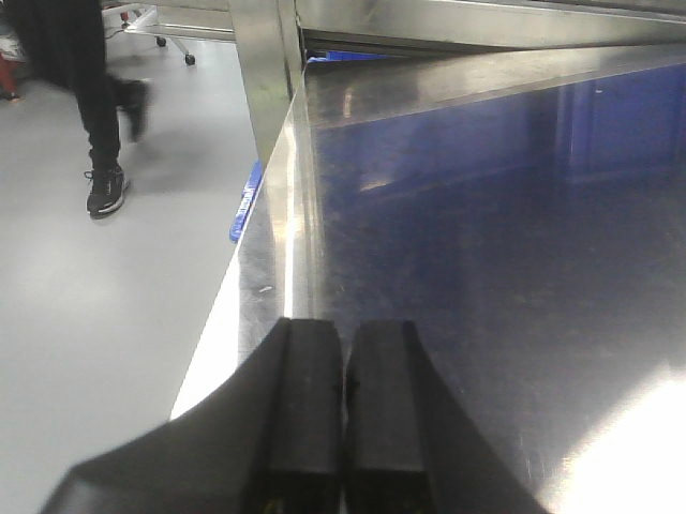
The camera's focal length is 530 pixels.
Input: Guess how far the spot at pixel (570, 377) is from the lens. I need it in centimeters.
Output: Around 18.7 centimeters.
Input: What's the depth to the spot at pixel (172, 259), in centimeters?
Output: Roughly 160.2 centimeters from the viewpoint.
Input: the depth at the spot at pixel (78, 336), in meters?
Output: 1.402 meters from the camera.
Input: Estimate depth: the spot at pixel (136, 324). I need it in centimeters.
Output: Maybe 140.9 centimeters.
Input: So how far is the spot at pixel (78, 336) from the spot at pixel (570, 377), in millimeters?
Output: Close to 1436 millimeters.
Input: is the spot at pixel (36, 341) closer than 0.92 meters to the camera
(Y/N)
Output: N
